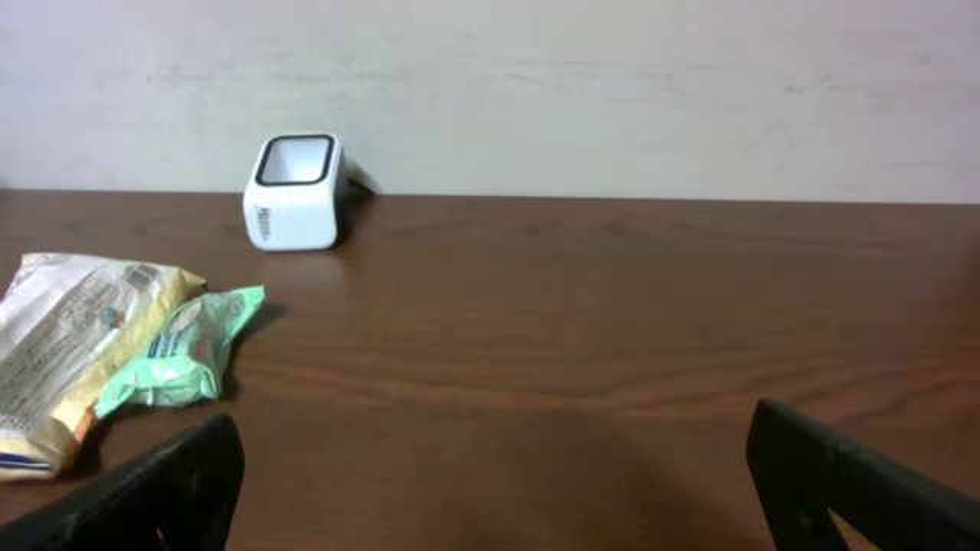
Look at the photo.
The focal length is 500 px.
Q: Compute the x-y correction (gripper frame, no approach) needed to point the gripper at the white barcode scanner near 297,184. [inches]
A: left: 7.2 in / down: 1.9 in
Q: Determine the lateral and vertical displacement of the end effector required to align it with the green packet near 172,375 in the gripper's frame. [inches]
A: left: 7.7 in / down: 4.4 in
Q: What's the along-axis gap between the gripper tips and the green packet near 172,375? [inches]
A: 7.0 in
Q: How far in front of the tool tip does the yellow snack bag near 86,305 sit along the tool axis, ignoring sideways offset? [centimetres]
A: 21.7 cm
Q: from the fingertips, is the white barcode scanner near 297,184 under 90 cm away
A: yes
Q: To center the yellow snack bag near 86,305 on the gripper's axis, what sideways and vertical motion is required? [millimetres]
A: left: 269 mm / down: 85 mm
